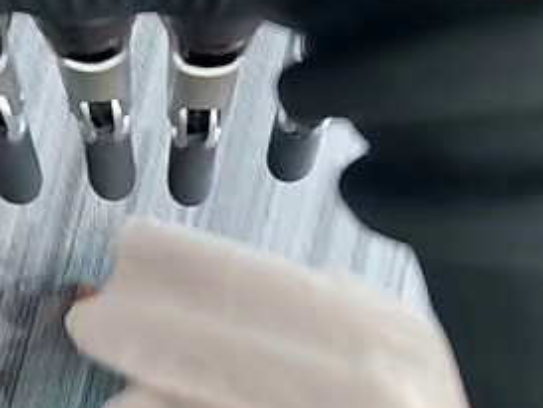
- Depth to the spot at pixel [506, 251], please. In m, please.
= 0.068
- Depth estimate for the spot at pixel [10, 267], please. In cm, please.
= 55.7
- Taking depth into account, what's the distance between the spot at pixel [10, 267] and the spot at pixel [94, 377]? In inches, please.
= 6.0
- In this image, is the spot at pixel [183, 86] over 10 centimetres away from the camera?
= yes
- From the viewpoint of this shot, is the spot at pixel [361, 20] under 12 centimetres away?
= yes
